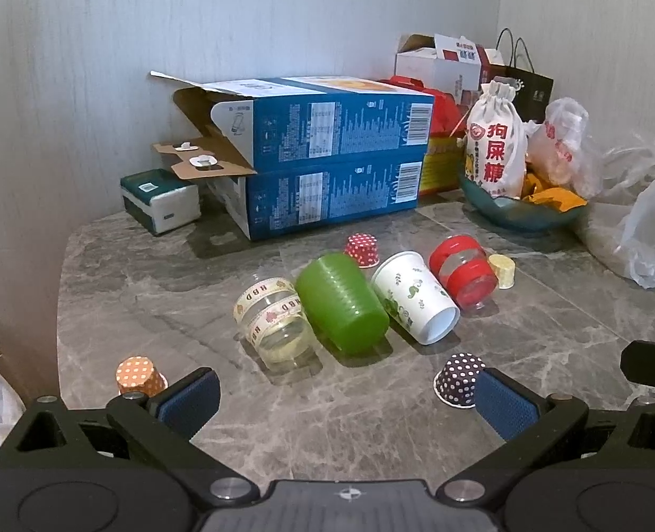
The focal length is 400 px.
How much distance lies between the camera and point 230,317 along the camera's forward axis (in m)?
0.416

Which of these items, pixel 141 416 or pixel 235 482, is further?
pixel 141 416

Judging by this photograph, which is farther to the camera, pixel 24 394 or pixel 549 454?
pixel 24 394

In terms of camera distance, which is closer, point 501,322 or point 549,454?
point 549,454

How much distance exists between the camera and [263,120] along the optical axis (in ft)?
1.507

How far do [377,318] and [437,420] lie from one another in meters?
0.107

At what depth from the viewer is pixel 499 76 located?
2.774 ft

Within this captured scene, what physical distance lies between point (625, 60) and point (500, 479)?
1.053 metres

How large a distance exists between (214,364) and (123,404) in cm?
28.4

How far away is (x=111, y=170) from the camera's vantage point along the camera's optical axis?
610 mm

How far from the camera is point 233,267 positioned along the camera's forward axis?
0.501 metres

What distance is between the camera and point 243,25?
615 mm

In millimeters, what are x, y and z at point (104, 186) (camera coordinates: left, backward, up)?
(398, -614, 144)

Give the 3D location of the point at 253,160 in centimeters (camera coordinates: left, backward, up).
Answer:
(9.4, -48.2, 13.3)

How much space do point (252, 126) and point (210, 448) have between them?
14.24 inches

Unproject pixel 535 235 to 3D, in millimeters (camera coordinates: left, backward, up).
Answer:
(-360, -618, 56)

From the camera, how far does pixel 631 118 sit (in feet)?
2.279

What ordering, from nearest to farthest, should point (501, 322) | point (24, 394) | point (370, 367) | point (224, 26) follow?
1. point (370, 367)
2. point (501, 322)
3. point (224, 26)
4. point (24, 394)

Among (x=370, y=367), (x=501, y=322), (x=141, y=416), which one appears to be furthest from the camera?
(x=501, y=322)

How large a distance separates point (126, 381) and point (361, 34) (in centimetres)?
78.3

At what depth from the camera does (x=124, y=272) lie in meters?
0.481

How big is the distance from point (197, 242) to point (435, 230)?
0.367 metres

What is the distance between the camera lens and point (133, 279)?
18.53 inches
